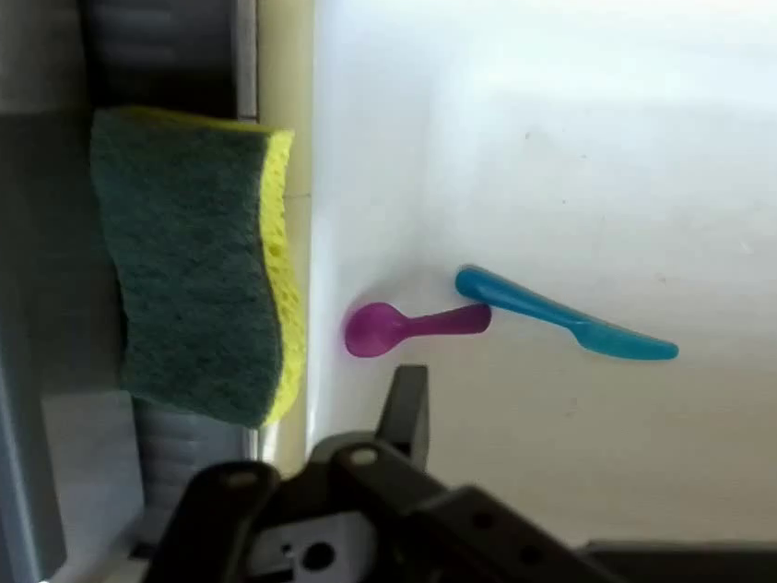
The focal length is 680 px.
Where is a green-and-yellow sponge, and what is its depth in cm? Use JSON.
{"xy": [189, 269], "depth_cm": 25.3}
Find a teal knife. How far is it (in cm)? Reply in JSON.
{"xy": [566, 316], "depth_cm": 49.9}
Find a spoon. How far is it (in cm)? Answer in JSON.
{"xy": [427, 326], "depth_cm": 44.4}
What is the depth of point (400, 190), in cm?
43.5
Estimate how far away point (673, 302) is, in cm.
49.1
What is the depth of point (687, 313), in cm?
49.2
